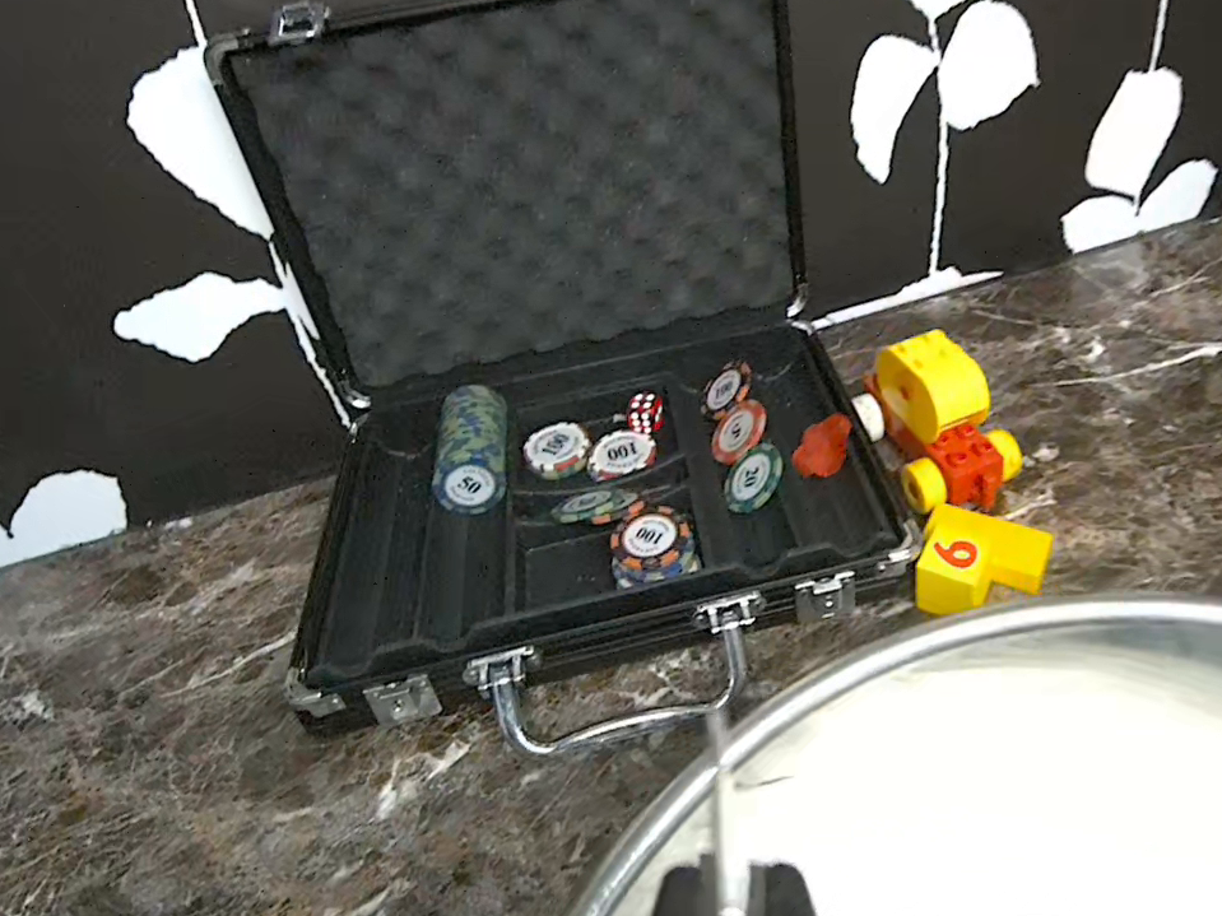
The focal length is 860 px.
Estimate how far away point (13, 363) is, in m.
0.494
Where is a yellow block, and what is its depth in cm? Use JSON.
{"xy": [981, 553], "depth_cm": 40.5}
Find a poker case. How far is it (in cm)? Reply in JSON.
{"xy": [523, 161], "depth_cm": 48.6}
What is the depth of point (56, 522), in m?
0.547
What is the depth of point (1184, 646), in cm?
19.8
